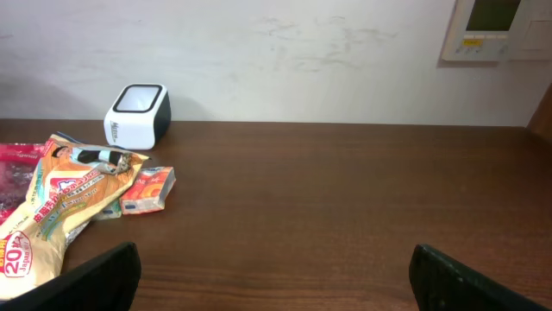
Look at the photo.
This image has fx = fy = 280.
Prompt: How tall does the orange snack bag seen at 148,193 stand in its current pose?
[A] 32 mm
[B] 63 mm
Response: [A] 32 mm

